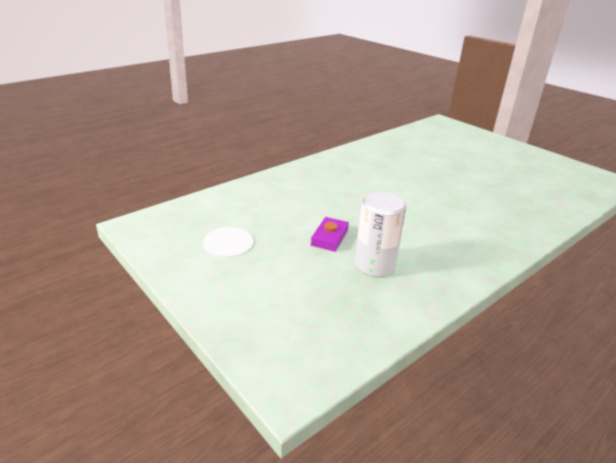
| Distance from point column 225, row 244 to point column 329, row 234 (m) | 0.181 meters |
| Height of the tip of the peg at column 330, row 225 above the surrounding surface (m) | 0.007 meters |
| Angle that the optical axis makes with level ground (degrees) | 33° |
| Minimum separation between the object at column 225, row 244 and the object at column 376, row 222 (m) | 0.177 meters |
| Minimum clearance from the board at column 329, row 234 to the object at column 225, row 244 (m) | 0.100 meters |
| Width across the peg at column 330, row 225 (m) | 0.023 meters |
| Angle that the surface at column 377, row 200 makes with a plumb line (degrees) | 90° |
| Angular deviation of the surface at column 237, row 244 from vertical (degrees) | 90° |
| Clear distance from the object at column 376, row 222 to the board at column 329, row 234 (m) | 0.038 meters |
